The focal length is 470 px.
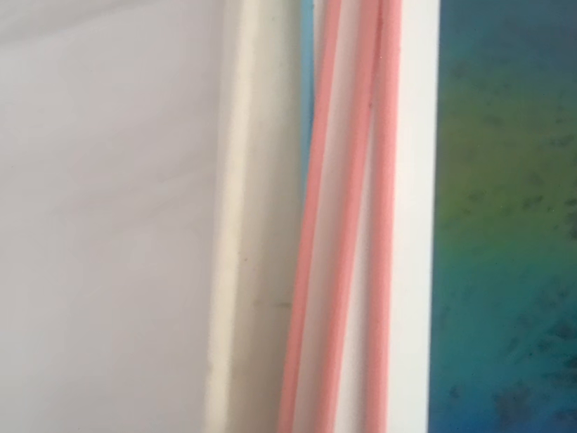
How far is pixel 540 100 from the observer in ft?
0.380

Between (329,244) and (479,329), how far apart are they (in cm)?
3.5

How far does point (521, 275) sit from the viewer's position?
0.109 metres

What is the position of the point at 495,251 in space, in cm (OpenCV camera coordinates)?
(4.1, 0.8, 10.9)

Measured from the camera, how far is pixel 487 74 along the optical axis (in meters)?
0.114

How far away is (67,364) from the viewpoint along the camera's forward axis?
0.112 metres

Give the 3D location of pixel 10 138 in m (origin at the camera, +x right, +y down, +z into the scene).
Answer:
(-0.075, -0.020, 0.118)

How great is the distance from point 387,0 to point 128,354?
98 mm

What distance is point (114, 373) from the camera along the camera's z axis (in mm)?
115

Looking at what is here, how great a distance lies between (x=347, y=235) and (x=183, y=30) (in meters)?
0.076

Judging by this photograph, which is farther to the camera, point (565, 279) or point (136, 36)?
point (136, 36)

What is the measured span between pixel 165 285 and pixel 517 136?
0.285ft

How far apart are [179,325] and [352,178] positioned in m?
0.057

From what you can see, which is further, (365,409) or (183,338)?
(183,338)

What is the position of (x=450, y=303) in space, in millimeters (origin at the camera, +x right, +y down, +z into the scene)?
(32, 18, 105)

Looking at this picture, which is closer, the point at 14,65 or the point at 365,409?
the point at 365,409

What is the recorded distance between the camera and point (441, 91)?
0.111 m

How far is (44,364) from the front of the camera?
4.35 inches

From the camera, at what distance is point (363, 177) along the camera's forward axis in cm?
10.4

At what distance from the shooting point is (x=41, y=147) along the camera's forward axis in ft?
0.392

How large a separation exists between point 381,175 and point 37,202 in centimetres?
8.6
